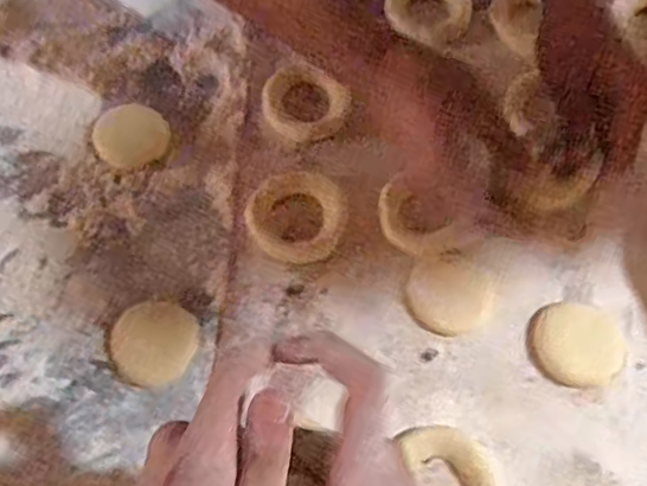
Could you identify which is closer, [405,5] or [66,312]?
[66,312]

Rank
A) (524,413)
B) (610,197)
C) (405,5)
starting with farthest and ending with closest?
(405,5), (610,197), (524,413)

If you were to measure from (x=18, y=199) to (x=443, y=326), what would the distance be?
0.35 metres

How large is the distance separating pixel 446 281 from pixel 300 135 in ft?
0.56

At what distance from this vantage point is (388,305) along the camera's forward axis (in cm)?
51.7

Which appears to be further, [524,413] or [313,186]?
[313,186]

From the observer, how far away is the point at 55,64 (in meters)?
0.58

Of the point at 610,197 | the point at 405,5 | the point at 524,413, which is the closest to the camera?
the point at 524,413

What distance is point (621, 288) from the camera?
52.2 centimetres

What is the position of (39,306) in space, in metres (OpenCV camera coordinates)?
(-0.212, 0.047, 0.504)

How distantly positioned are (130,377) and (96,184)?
16.2cm

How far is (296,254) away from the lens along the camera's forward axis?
1.722 feet

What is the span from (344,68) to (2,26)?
0.972ft

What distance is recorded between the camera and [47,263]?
51.6 cm

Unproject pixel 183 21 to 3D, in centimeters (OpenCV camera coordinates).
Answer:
(-12.5, -19.7, 60.3)

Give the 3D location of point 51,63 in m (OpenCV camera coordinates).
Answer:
(-0.233, -0.154, 0.579)

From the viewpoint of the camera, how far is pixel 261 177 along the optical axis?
55.2 cm

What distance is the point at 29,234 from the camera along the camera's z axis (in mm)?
526

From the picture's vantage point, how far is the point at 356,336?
0.51 m

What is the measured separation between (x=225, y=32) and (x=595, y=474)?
46.2cm

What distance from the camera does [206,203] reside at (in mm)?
541

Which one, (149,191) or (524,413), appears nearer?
(524,413)

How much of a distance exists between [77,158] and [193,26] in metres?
0.16
